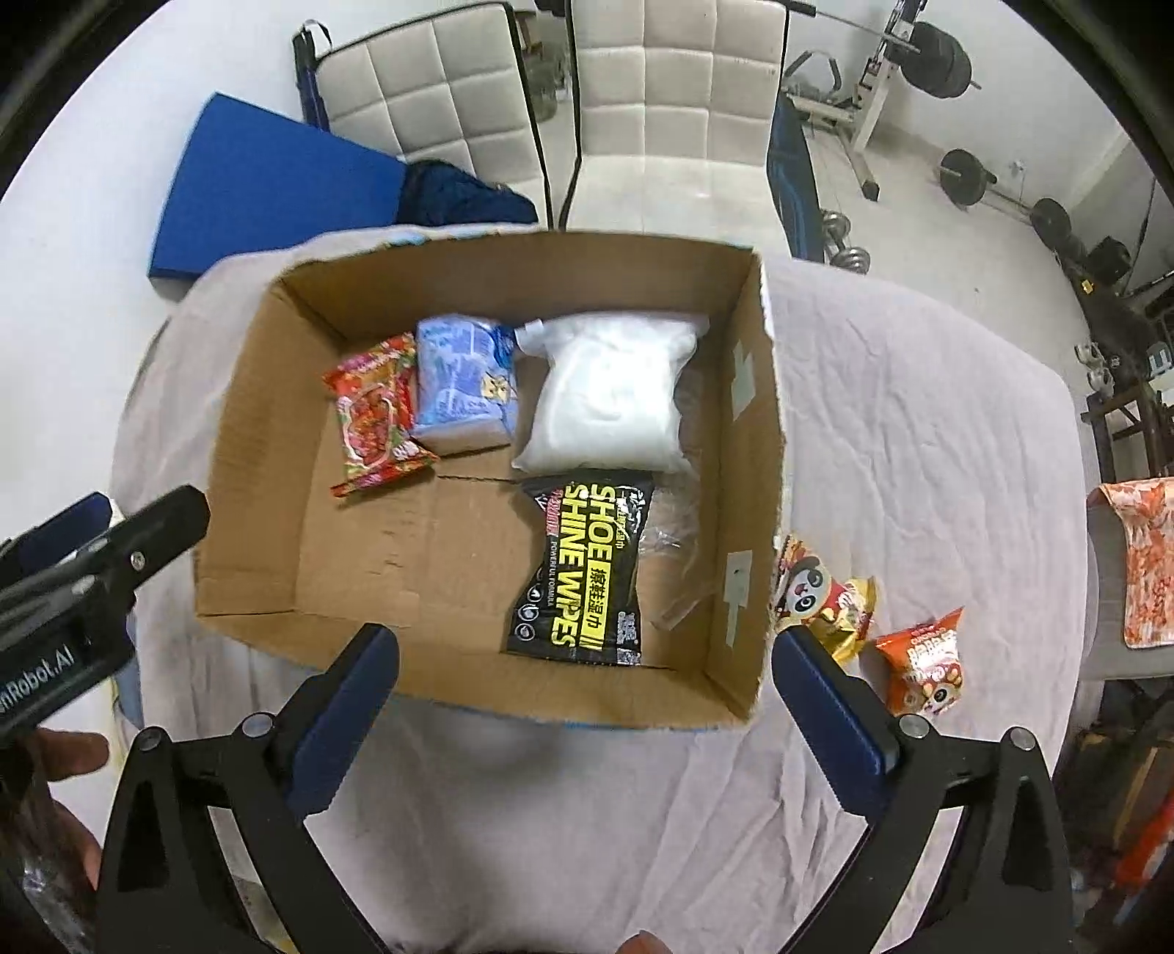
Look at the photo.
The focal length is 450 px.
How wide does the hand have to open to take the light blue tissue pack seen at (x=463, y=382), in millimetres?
66

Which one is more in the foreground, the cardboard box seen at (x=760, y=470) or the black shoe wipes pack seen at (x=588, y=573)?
cardboard box

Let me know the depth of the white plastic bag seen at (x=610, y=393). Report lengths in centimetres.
22.7

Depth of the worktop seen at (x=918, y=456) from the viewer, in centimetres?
28.4

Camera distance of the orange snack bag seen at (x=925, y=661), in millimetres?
225

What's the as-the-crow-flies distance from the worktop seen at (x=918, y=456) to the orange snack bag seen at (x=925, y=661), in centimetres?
15.8

